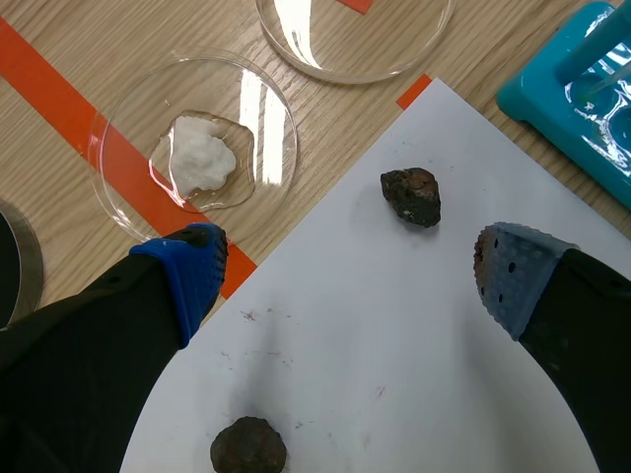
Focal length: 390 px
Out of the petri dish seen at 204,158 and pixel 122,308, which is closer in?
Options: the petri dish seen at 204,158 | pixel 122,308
pixel 122,308
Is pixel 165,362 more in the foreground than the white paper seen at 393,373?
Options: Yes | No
Yes
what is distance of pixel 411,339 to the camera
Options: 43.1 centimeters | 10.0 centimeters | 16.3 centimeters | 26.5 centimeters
16.3 centimeters
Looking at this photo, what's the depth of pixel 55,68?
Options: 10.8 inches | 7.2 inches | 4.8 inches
7.2 inches
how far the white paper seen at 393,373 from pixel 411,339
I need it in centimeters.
1.6 centimeters
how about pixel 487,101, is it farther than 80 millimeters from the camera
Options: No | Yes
Yes
